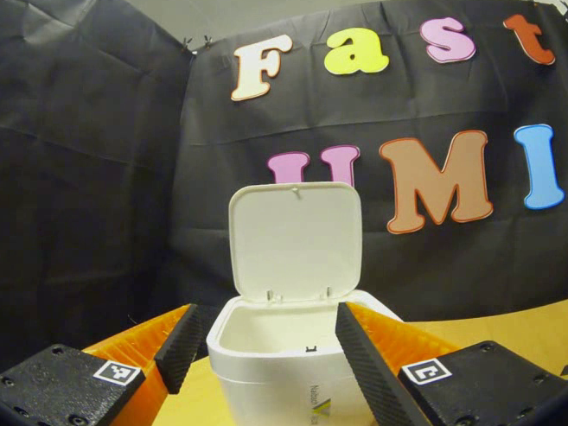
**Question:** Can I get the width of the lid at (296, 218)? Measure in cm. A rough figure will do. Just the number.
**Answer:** 18

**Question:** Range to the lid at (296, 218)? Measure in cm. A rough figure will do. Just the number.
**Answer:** 36

